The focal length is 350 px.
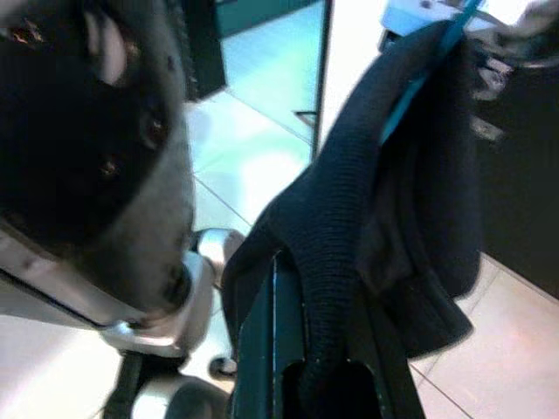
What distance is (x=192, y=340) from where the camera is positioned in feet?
1.211

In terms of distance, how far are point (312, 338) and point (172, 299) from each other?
29.0 centimetres

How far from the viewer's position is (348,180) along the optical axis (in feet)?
0.248

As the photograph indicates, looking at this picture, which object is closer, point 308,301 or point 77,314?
point 308,301

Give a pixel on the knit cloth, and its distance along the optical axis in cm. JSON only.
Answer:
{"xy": [349, 218], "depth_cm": 7.1}

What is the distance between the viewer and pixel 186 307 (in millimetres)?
362

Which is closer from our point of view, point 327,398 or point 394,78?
point 327,398

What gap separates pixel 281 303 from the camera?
7.3cm

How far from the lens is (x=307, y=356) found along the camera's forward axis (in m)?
0.065

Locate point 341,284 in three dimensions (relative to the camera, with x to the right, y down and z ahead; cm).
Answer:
(1.2, 1.5, 6.7)

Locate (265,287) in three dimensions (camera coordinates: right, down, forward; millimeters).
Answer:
(-3, 19, 77)

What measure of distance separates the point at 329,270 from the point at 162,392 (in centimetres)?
34.6

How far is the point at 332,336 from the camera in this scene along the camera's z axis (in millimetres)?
65

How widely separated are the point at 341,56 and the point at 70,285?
37.49 inches

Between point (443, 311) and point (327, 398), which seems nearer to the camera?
point (327, 398)

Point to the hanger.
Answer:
(419, 78)

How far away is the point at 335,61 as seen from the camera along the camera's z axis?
0.998 m

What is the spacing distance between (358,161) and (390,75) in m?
0.030

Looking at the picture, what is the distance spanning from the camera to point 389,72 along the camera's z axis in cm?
9.2
